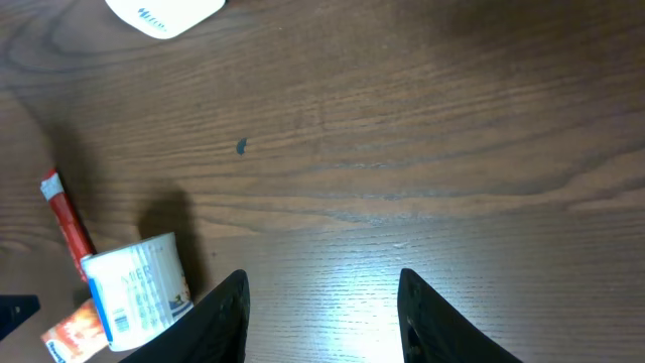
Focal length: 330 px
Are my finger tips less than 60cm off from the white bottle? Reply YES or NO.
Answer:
YES
